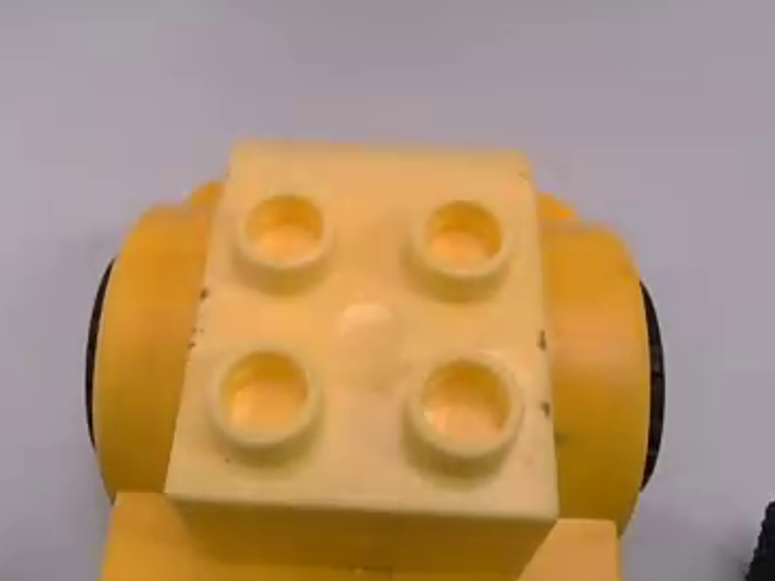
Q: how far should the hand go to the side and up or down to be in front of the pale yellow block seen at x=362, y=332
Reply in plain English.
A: The gripper is lined up with the pale yellow block seen at x=362, y=332 once it moves 0.001 meters right and 0.032 meters up.
